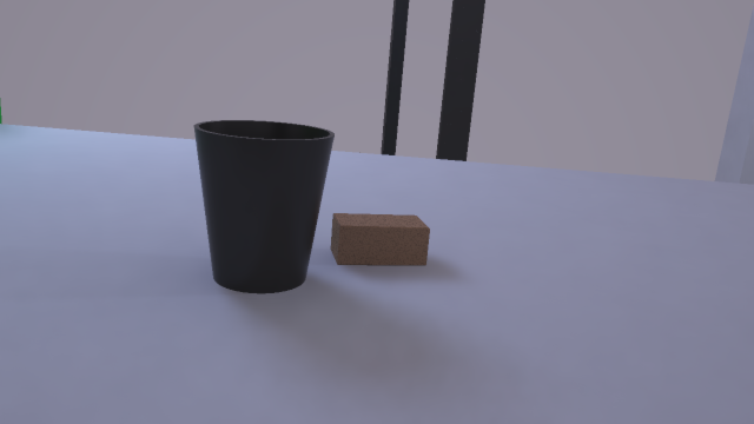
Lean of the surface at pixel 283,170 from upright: 8 degrees
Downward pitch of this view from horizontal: 14 degrees
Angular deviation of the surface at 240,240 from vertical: 8 degrees
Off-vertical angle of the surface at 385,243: 0 degrees
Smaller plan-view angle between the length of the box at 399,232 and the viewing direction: 77 degrees
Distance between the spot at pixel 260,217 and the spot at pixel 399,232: 12.7 centimetres
